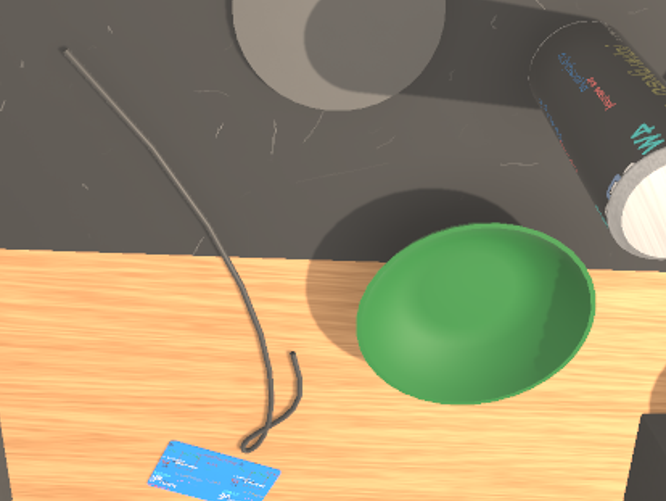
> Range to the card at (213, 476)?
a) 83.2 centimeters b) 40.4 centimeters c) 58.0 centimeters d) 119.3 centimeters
c
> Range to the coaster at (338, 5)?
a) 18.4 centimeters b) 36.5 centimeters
b
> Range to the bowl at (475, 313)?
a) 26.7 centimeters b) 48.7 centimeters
b
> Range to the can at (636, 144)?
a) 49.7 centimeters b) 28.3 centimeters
b
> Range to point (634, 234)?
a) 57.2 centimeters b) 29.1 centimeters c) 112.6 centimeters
b
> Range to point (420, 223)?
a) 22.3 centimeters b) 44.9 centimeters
b
